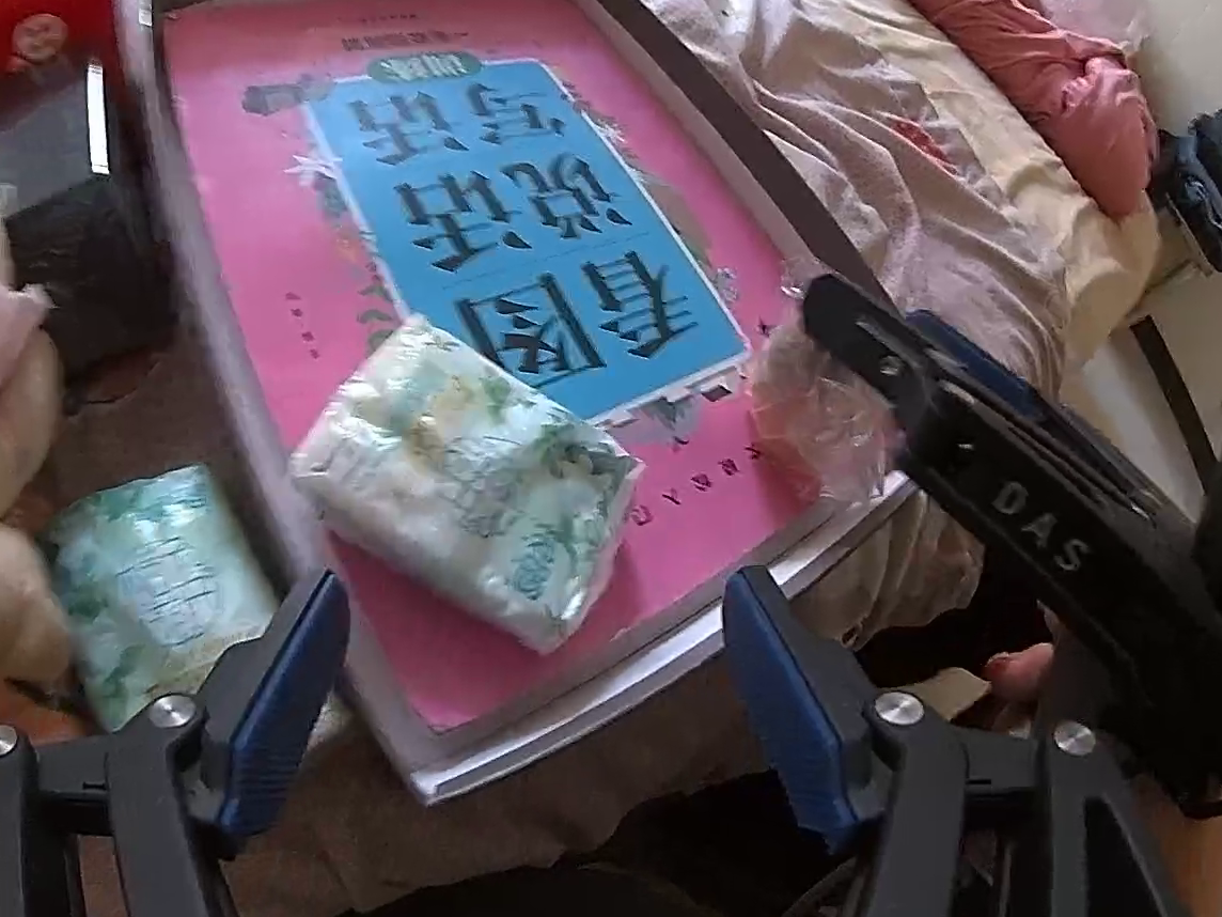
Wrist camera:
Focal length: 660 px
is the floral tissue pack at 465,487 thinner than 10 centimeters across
yes
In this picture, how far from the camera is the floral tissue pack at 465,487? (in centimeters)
Estimated at 14.5 centimeters.
